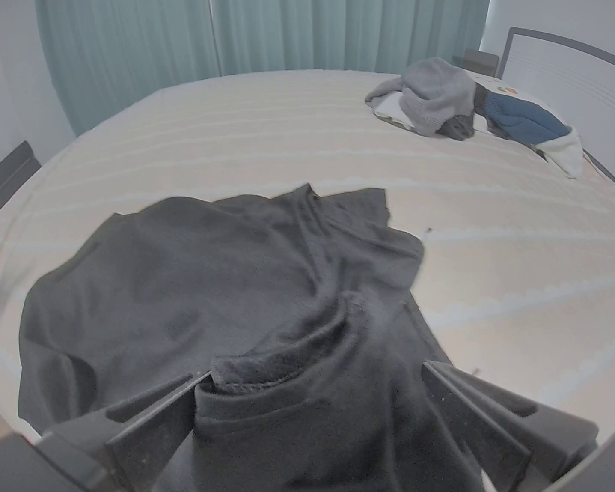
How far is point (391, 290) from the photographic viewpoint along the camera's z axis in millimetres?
128

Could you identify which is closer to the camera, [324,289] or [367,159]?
[324,289]

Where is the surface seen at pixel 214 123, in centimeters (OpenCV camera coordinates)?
(-18.4, -24.4, 39.2)

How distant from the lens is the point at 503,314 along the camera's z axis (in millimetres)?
127

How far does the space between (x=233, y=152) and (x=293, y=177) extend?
0.379 ft

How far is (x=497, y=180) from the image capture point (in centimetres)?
24.9

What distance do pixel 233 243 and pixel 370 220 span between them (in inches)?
4.10

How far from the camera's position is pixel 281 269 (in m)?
0.139

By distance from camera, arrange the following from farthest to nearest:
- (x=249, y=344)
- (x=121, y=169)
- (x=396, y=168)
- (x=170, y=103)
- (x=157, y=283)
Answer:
(x=170, y=103) → (x=121, y=169) → (x=396, y=168) → (x=157, y=283) → (x=249, y=344)

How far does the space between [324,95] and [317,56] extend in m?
0.990

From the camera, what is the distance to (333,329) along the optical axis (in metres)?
0.105

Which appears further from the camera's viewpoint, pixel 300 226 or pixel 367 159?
pixel 367 159

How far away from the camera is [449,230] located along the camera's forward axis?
0.185 meters

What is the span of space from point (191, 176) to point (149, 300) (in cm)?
18.9

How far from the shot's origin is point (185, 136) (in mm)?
358

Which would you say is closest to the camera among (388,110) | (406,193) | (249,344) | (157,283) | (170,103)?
(249,344)

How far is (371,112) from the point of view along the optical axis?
0.409 meters

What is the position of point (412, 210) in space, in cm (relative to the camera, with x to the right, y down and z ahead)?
(10.2, -3.5, 20.2)

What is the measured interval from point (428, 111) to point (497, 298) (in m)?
0.311

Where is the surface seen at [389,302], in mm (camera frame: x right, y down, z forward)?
(49, 34, 126)

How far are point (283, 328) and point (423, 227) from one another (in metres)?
0.154

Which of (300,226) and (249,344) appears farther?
(300,226)

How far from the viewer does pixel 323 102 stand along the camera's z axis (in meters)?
0.462
